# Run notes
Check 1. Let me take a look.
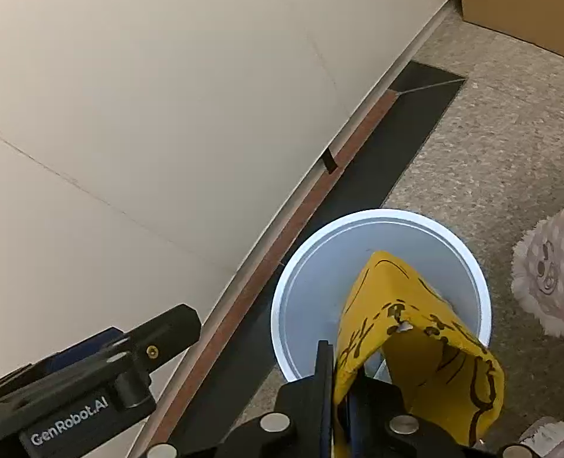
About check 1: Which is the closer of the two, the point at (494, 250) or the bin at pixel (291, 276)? bin at pixel (291, 276)
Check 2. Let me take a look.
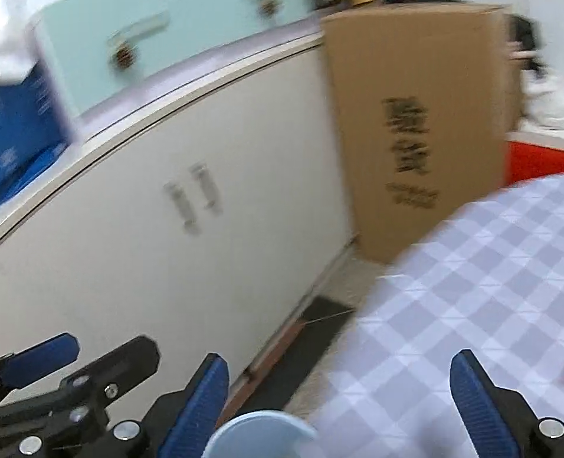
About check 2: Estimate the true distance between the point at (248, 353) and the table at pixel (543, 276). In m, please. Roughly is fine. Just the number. 0.87
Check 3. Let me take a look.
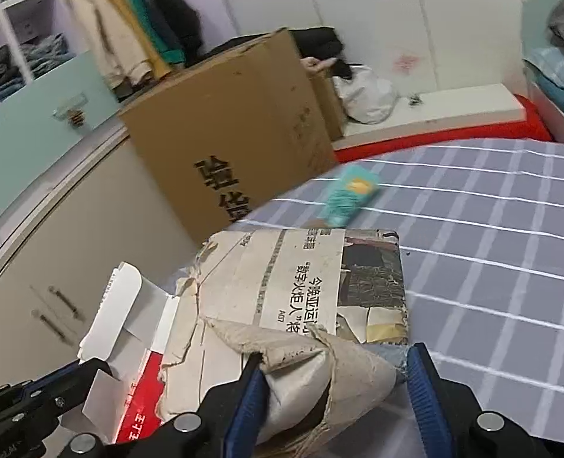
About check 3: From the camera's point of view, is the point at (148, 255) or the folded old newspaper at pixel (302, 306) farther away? point at (148, 255)
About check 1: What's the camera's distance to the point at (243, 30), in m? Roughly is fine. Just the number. 0.44
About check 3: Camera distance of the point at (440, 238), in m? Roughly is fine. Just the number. 0.25
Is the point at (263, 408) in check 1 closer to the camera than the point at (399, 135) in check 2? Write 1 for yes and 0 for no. 1
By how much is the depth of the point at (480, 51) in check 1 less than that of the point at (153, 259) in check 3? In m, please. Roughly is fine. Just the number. 0.31
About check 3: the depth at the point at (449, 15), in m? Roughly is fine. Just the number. 1.11
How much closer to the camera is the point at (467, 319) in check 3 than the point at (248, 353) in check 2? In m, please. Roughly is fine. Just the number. 0.77
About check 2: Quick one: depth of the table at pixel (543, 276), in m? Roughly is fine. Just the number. 0.20
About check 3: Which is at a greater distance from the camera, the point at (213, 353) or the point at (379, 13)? point at (379, 13)
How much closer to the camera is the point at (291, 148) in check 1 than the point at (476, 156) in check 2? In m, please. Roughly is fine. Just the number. 0.16
